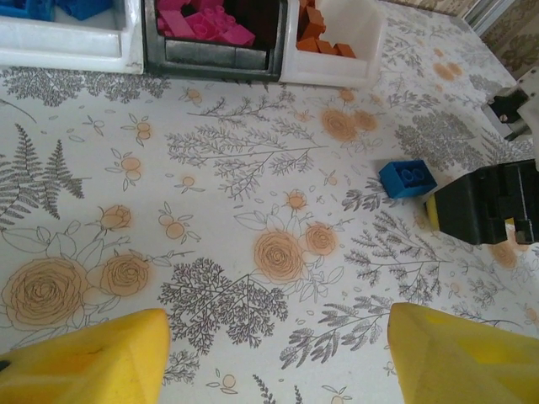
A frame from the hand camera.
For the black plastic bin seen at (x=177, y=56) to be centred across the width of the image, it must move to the right.
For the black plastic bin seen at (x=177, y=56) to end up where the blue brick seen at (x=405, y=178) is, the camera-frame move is 203 mm right, 94 mm down and 53 mm forward.
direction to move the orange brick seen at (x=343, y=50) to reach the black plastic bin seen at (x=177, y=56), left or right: left
